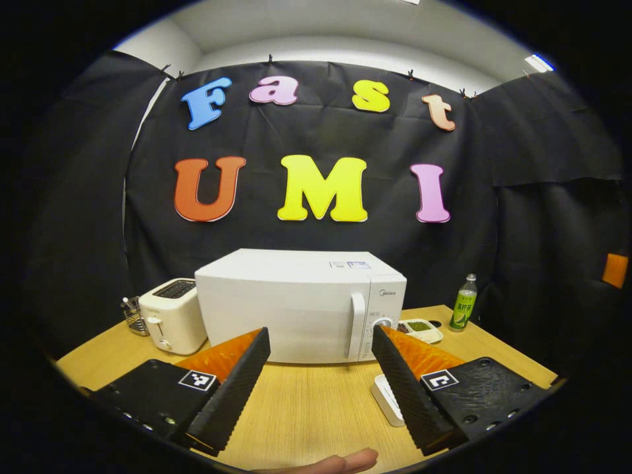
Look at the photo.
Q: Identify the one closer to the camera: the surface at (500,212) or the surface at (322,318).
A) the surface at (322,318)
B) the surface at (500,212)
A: A
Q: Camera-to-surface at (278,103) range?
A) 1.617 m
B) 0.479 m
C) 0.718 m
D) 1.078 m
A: C
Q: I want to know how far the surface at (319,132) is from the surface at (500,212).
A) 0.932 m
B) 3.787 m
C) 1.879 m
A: A
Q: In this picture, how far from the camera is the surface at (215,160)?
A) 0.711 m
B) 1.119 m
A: A
